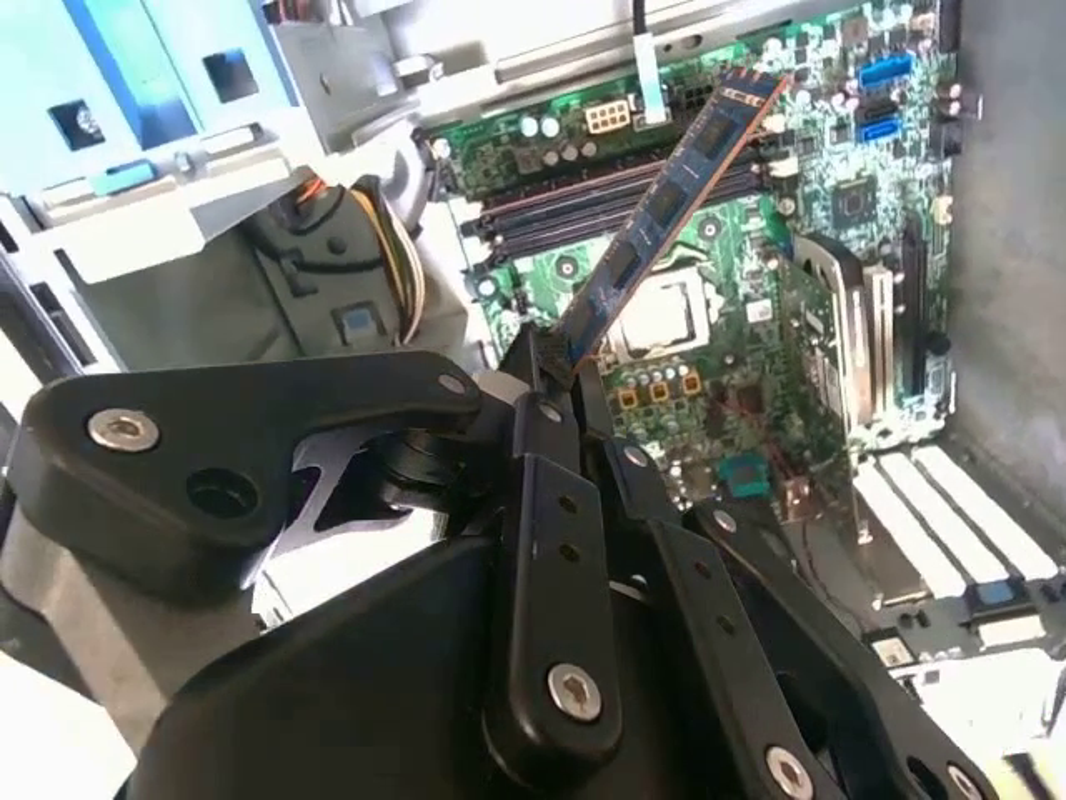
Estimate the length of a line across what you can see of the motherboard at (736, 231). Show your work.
True size ≈ 25.4 cm
Endpoints: (689, 56), (812, 510)
Apparent size = sqrt((812 - 689)^2 + (510 - 56)^2) = 470 px
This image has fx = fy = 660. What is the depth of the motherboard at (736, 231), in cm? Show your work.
Depth = focal length * true size / apparent size = 660 * 25.4 / 470 = 35.7 cm
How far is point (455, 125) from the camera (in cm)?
31.4
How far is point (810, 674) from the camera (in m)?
0.092
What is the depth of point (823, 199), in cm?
32.7
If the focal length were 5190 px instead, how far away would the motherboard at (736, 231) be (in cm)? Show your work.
Depth = focal length * true size / apparent size = 5190 * 25.4 / 470 = 280.5 cm
